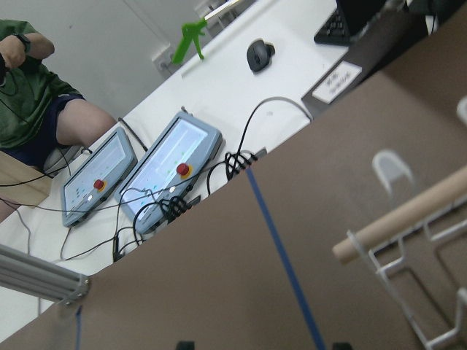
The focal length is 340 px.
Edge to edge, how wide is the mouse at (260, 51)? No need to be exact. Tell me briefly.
Just about 3 inches.
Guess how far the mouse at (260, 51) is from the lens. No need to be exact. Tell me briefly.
Roughly 34 inches from the viewpoint.
